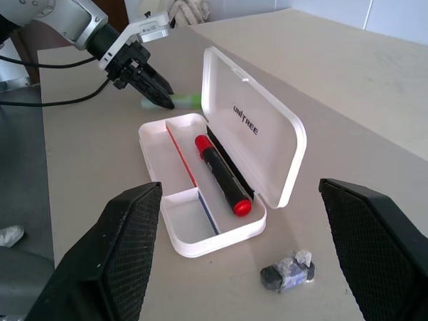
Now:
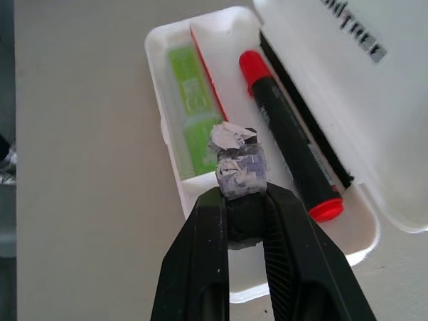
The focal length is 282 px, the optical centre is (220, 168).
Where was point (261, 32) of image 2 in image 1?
[207, 126]
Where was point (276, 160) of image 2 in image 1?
[216, 190]
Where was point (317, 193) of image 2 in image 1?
[236, 199]
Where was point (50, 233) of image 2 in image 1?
[76, 235]
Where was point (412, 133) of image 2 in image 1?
[270, 161]
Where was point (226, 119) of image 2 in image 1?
[188, 169]
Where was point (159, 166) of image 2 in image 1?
hidden
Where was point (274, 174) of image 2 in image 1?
[215, 195]
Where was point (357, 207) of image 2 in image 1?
[258, 206]
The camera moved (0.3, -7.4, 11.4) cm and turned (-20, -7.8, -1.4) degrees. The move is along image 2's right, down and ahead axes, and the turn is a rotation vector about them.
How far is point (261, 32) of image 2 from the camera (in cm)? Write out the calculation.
Same point in image 1: (207, 126)
Lens distortion: small
Corrected for the turn = (207, 126) rotated by (20, 7.8, 1.4) degrees = (249, 15)
Disparity in y = 15 - 32 = -17 px
Pixels from centre = 15 - 168 = -153 px
Depth = (focal length * move down - pixels from centre * move ahead) / disparity = (282 * (-7.4) - (-153) * 11.4) / (-17) = (-2086.8 - (-1744.2)) / (-17) = -342.6 / (-17) = 20.2 cm
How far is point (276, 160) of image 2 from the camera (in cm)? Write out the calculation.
Same point in image 1: (216, 190)
Lens distortion: small
Corrected for the turn = (216, 190) rotated by (20, 7.8, 1.4) degrees = (256, 90)
Disparity in y = 90 - 160 = -70 px
Pixels from centre = 90 - 168 = -78 px
Depth = (focal length * move down - pixels from centre * move ahead) / disparity = (282 * (-7.4) - (-78) * 11.4) / (-70) = (-2086.8 - (-889.2)) / (-70) = -1197.6 / (-70) = 17.1 cm
